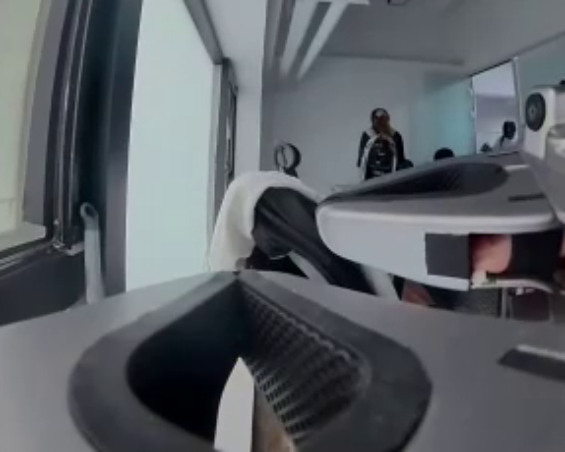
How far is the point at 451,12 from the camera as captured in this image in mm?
3055

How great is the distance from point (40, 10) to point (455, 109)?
4669mm

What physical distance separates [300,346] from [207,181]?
196.5 centimetres

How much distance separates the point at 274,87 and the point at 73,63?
332.7 centimetres

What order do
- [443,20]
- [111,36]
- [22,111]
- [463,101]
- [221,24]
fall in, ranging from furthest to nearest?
[463,101], [443,20], [221,24], [111,36], [22,111]

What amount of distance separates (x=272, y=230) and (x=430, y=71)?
4.180 meters

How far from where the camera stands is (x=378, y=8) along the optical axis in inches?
118.93

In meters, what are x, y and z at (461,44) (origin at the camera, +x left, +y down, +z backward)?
(-2.526, -2.198, -3.260)

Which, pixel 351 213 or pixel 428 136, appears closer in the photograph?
pixel 351 213

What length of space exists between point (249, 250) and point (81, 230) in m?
0.400

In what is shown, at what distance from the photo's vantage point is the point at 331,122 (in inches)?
137.04

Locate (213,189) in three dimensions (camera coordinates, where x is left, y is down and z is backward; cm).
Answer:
(46.8, -23.7, -200.9)

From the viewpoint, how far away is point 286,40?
197.7cm

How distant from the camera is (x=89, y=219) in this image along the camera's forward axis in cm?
37.0

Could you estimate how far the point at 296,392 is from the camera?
0.317ft

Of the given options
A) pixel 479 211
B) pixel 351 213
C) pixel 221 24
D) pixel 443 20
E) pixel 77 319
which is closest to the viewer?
pixel 77 319

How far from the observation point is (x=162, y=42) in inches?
31.32

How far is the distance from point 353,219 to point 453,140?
4.516m

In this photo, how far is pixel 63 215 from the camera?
0.342 metres

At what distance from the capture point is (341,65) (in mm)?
3392

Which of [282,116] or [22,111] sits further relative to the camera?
[282,116]

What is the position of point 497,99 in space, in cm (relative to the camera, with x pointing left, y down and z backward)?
(-319.5, -156.7, -369.6)

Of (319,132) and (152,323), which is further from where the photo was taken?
(319,132)
